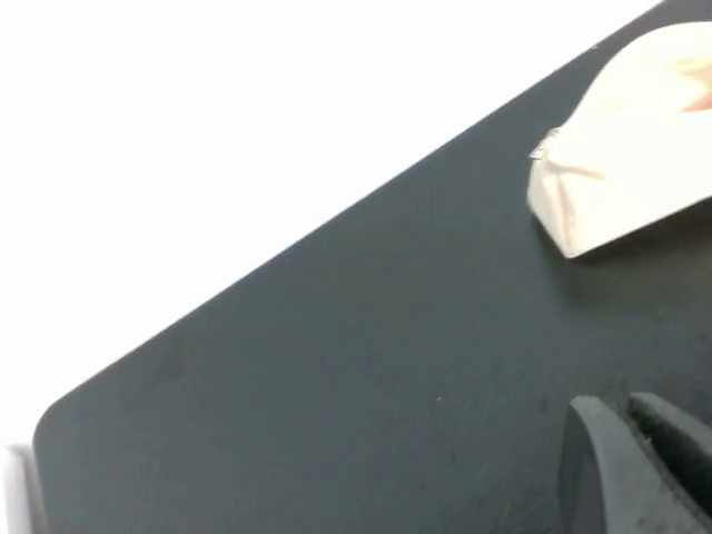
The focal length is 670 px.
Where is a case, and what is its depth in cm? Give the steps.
Location: (629, 167)
Opposite edges: (600, 71), (666, 216)
Span in the image = √((666 - 600)² + (216 - 71)²) = 159 px
Actual span ≈ 10.5 cm
Depth = focal length · actual span / span in the image = 670 · 10.5 / 159 = 44.2 cm
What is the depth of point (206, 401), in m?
0.54
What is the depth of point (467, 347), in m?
0.49
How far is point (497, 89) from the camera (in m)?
0.63
